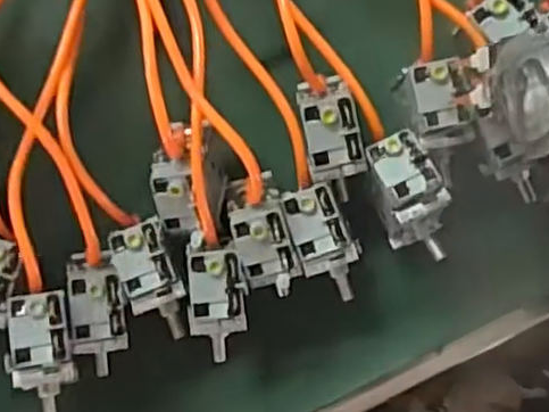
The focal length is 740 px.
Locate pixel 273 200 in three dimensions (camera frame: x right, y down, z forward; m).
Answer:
(-0.001, -0.002, 0.328)

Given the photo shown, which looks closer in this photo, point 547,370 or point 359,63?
point 359,63

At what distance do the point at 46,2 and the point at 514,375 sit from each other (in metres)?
0.336

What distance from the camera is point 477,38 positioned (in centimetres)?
32.5

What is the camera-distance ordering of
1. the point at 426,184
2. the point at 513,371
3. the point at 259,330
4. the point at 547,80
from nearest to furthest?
the point at 547,80, the point at 426,184, the point at 259,330, the point at 513,371

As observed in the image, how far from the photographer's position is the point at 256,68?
1.079 feet

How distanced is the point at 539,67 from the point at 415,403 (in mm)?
250

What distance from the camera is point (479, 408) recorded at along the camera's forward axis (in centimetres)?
44.5

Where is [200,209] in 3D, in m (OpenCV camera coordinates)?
(-0.031, 0.002, 0.316)

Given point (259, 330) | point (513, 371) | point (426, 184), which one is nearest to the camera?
point (426, 184)

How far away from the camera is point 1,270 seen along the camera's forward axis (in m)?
0.320

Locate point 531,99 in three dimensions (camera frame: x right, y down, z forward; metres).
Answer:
(0.088, -0.036, 0.258)

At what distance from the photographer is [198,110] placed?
0.305 metres

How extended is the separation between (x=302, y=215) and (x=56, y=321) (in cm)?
11.5

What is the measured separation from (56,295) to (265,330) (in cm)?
10.8

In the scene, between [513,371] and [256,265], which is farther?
[513,371]

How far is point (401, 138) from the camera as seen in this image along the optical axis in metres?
0.327

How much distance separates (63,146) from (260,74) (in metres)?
0.091

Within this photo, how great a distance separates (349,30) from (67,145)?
154mm

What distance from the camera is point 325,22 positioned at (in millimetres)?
377

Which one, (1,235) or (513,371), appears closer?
(1,235)

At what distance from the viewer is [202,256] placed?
322 mm

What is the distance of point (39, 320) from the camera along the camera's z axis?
0.311m
